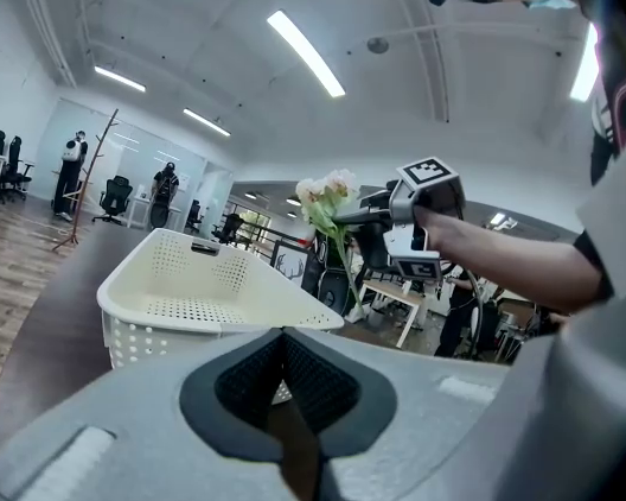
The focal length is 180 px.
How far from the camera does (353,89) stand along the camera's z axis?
91.29 inches

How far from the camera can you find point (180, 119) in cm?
305.2

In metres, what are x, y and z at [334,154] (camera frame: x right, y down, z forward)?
(0.454, -1.790, 3.146)

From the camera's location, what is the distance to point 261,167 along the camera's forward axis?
430.5 centimetres

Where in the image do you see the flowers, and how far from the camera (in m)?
[324, 194], 0.337 m

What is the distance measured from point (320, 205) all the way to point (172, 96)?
5495 mm

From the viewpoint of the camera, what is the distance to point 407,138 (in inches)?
96.53

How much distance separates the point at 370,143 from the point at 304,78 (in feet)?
5.226

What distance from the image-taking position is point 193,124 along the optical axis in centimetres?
334.0

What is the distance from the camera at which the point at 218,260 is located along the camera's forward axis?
42.7 centimetres

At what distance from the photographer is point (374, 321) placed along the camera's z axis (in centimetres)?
330.8

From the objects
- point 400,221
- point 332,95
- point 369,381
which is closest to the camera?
point 369,381

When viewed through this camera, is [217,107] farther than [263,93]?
Yes

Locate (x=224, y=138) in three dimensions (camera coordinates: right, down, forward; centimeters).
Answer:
(-237.7, -313.6, 405.6)

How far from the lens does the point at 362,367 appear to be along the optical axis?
0.225 ft

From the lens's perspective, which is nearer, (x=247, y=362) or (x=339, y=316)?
(x=247, y=362)

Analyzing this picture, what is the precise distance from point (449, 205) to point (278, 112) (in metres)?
4.432

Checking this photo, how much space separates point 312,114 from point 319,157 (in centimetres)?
96.8

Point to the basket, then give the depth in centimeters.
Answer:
(164, 324), 8.8 centimeters
